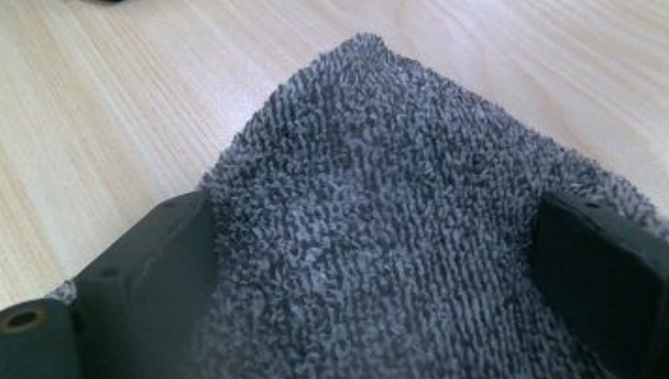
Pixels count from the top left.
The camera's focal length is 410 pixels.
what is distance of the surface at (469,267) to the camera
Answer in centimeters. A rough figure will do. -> 8 centimeters
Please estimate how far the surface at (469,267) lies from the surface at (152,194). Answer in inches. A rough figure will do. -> 4 inches
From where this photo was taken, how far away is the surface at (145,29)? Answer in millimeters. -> 153 millimeters
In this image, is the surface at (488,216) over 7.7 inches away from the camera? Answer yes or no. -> no
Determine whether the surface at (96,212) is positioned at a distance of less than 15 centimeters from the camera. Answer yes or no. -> yes
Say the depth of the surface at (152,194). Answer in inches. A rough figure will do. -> 5 inches
